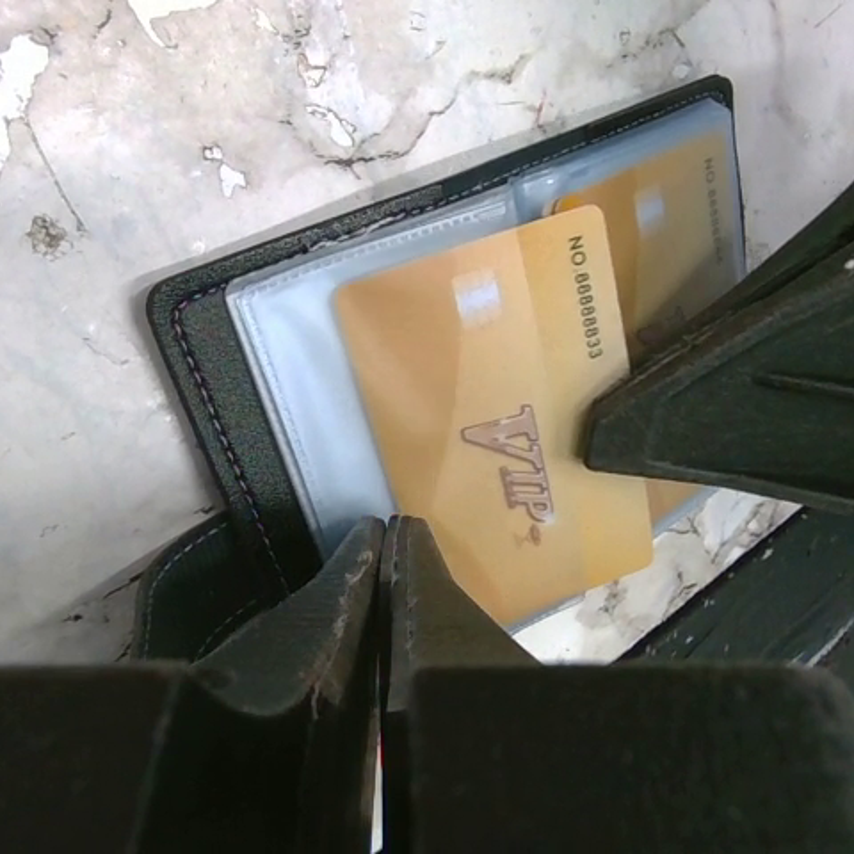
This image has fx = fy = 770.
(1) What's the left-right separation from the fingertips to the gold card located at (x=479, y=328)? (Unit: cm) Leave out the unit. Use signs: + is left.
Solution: -2
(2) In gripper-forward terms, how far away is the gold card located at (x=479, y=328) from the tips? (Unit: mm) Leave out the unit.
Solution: 30
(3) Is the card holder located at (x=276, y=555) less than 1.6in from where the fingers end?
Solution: Yes.
